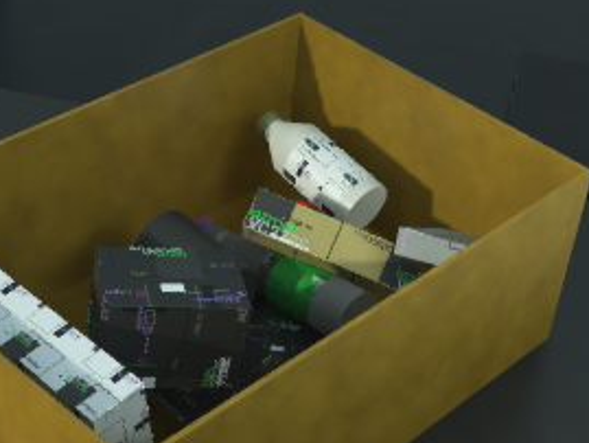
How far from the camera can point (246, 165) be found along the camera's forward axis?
64.24 inches

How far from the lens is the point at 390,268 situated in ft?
4.615

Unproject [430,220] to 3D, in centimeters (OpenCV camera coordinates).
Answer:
(15.2, -0.1, 155.2)

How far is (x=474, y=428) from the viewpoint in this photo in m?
1.381

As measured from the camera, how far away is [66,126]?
4.503 ft

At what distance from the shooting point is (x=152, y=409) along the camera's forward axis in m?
1.359

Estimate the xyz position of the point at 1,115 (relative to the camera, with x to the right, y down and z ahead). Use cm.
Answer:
(-36.9, -13.3, 175.5)

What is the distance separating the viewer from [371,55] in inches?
59.73

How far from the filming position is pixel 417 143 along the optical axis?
4.986ft

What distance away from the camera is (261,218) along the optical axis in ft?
4.662

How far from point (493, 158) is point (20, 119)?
0.631 m

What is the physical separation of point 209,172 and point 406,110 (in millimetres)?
238
